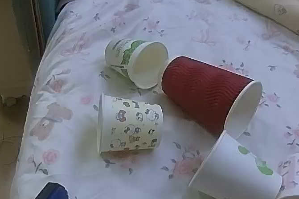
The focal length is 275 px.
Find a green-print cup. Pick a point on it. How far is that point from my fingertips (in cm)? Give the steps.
Where the fingertips would meet: at (183, 179), depth ≈ 13.1 cm
Green-print cup: at (136, 59), depth ≈ 36.6 cm
Ahead = object depth - fingertip depth = 36.6 - 13.1 = 23.5 cm
Right of the fingertips ≈ -6.5 cm
Down from the fingertips ≈ -10.2 cm
Total distance = √(ahead² + right² + down²) = √(23.5² + (-6.5)² + (-10.2)²) = 26.4 cm
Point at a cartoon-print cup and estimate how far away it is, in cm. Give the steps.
Pixel: (131, 125)
Opposite edges: (98, 123), (162, 126)
Apparent size = √((162 - 98)² + (126 - 123)²) = 64 px
Physical size ≈ 7.1 cm
Distance from the camera = focal length · physical size / apparent size = 275 · 7.1 / 64 = 30.5 cm
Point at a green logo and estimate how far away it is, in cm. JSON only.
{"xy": [265, 169], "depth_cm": 26.4}
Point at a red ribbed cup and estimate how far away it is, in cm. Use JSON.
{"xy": [209, 94], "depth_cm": 32.4}
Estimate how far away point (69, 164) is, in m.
0.28
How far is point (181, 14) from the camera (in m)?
0.57
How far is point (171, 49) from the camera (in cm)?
47.7
